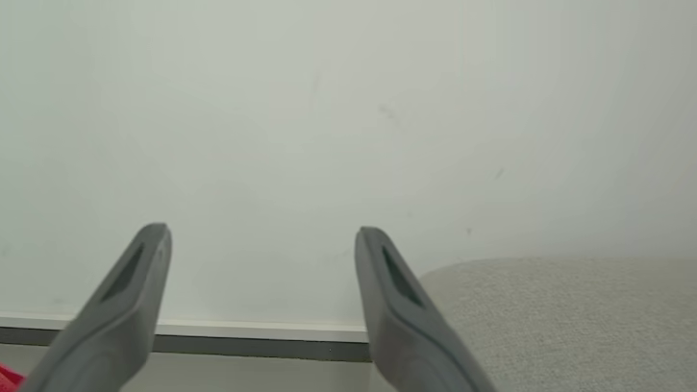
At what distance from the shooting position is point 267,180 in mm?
700

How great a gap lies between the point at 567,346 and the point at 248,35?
0.507 metres

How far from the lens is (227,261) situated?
0.749 metres

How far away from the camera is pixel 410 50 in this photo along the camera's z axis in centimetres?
64.6

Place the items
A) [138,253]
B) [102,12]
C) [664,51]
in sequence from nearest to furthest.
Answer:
[138,253] → [102,12] → [664,51]

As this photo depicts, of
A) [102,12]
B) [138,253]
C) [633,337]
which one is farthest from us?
[102,12]

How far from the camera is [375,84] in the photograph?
659 millimetres

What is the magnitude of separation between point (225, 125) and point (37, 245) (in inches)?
15.42

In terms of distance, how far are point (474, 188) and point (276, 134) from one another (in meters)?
0.300

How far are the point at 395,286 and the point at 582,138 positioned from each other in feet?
2.268

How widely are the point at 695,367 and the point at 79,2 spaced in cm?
73.9

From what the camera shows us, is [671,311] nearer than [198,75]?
Yes

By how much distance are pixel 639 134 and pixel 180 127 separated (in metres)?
0.641

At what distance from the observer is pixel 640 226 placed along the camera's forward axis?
0.767m

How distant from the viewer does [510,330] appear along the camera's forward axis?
0.388m

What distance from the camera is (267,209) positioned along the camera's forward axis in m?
0.718

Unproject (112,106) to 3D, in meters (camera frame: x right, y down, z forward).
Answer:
(-0.340, -0.132, 0.641)

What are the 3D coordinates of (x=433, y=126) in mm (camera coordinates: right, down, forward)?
(114, -97, 687)

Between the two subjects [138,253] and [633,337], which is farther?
[633,337]

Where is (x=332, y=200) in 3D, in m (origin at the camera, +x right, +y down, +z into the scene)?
(-0.027, 0.006, 0.720)

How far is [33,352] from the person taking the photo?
0.746 m

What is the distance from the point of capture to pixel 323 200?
71.9cm
